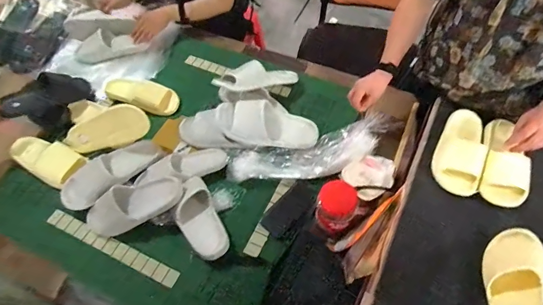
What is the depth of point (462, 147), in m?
0.883
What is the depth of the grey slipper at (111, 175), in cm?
101.2
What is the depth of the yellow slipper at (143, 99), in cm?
119.4
